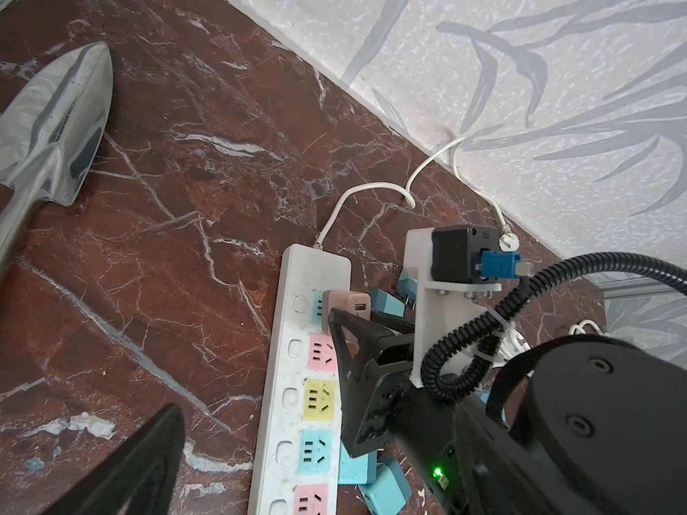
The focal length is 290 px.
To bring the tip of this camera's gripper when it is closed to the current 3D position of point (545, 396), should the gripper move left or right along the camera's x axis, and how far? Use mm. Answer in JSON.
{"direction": "right", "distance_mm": 75}

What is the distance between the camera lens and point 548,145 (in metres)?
0.511

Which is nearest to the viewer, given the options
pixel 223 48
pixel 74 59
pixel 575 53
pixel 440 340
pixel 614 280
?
pixel 440 340

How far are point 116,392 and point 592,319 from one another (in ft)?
2.924

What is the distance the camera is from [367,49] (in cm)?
43.5

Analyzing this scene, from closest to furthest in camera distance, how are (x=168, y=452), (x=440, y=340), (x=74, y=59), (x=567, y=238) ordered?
1. (x=168, y=452)
2. (x=440, y=340)
3. (x=74, y=59)
4. (x=567, y=238)

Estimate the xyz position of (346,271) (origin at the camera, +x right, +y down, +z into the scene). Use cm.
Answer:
(0.1, 1.5, 33.5)

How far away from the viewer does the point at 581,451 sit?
90 millimetres

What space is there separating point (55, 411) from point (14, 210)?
0.488 ft

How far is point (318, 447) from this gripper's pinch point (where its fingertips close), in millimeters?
217

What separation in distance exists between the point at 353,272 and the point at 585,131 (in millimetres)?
424

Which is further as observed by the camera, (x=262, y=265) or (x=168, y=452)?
(x=262, y=265)

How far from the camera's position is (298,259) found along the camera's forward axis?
307mm

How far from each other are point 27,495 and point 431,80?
1.997ft

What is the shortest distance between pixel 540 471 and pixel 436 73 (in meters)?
0.493

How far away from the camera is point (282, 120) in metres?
0.377

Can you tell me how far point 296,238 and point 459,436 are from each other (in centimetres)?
27.9

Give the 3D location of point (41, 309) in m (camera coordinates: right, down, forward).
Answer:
(-0.242, 0.039, 0.210)

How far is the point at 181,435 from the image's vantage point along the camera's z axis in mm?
91

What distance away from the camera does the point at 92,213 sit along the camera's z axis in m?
0.242

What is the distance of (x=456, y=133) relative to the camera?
527mm

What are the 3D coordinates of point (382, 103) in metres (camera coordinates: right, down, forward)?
(0.062, -0.242, 0.491)

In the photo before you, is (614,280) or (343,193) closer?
(343,193)

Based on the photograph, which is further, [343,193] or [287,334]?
[343,193]

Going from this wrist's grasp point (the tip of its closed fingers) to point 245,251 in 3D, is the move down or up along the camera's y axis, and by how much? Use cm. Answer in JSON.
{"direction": "up", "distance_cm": 5.6}

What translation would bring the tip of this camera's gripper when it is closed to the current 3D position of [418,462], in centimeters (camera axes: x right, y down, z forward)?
(5.1, 6.1, 7.6)

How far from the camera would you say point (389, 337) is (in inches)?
7.77
